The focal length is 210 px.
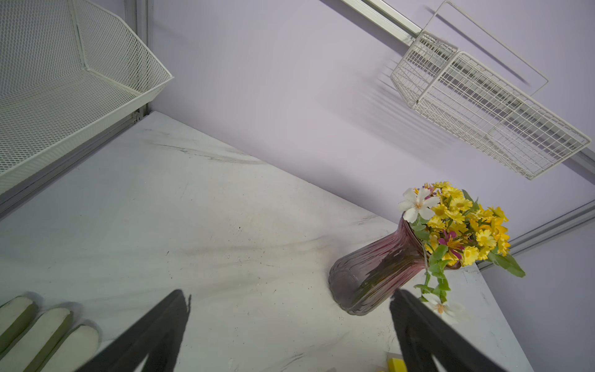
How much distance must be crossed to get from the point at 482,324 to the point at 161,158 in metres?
0.91

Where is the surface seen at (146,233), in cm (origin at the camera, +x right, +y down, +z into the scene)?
(-24.4, 7.8, 34.9)

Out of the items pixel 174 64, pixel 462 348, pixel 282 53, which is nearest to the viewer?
pixel 462 348

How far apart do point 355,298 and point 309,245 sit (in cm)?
13.8

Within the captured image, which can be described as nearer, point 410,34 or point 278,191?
point 410,34

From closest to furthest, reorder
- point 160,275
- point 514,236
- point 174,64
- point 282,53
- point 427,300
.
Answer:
point 427,300
point 160,275
point 282,53
point 174,64
point 514,236

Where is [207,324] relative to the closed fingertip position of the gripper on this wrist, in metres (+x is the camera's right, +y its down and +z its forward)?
(-0.126, 0.143, 0.211)

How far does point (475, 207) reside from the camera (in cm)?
28.4

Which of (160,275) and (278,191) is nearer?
(160,275)

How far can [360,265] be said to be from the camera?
392mm

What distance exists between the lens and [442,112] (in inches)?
18.87

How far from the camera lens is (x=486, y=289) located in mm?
681

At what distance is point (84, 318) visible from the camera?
257 mm

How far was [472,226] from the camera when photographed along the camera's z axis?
0.26m

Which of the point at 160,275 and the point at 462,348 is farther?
the point at 160,275

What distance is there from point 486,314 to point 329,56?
0.79 meters

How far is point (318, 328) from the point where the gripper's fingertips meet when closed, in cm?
34.0

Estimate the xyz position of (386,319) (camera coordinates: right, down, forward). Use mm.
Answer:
(202, 274, 447)

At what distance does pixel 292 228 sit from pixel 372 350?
264 mm

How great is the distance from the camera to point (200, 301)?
321 mm

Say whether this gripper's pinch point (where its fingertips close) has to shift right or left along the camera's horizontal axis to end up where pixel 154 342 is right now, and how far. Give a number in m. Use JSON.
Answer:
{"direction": "left", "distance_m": 0.048}

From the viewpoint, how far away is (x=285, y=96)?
0.50 meters

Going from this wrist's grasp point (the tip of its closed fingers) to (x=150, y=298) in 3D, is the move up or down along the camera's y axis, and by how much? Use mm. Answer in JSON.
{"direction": "down", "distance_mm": 103}

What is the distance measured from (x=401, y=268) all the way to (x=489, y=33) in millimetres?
420

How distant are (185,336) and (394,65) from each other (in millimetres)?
581

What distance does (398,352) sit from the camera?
1.340ft

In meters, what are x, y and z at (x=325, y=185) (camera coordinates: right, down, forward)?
(0.100, 0.006, 0.647)
